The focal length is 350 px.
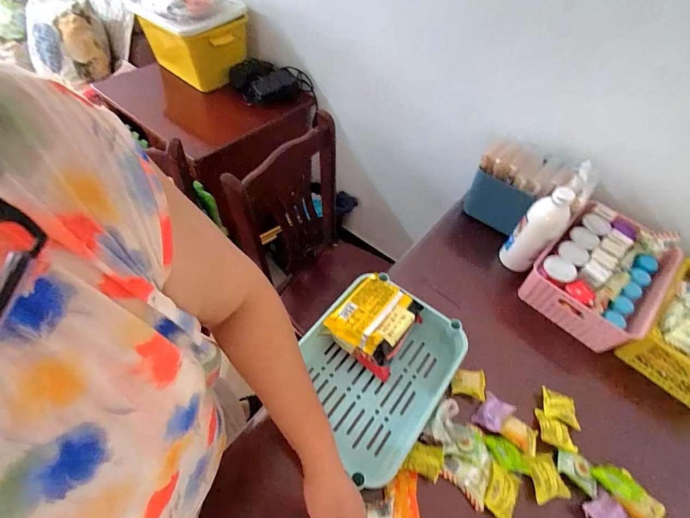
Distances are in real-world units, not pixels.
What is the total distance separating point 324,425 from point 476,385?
37.2 cm

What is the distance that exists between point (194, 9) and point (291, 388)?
126.3cm

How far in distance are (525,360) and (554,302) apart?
18.9cm

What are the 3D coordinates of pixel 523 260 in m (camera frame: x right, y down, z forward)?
(0.434, 0.003, 0.845)

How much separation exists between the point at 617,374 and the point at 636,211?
1.424 feet

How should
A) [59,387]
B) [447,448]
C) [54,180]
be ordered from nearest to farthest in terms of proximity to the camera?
[54,180], [59,387], [447,448]

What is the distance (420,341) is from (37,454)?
65.0 centimetres

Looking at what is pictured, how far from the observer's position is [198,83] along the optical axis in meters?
1.325

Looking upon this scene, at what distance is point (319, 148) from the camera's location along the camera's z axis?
41.50 inches

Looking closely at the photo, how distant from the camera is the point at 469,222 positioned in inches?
37.25

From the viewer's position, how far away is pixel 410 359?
733 mm

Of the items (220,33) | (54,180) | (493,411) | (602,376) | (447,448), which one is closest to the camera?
(54,180)

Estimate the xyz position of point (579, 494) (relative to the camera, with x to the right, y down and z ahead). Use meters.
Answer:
(0.402, 0.403, 0.597)

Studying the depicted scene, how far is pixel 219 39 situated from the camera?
123.5 centimetres

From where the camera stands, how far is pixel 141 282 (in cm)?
24.1

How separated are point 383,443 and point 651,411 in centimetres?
57.9

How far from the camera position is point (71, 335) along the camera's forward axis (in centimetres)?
20.9

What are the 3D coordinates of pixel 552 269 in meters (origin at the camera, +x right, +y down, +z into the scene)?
(0.451, 0.023, 0.757)

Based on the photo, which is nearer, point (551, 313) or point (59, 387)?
point (59, 387)

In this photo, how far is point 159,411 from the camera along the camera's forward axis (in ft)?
0.876

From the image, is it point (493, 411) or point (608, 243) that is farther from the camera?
point (608, 243)

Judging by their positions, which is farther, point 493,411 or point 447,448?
point 493,411

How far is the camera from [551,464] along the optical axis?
608mm
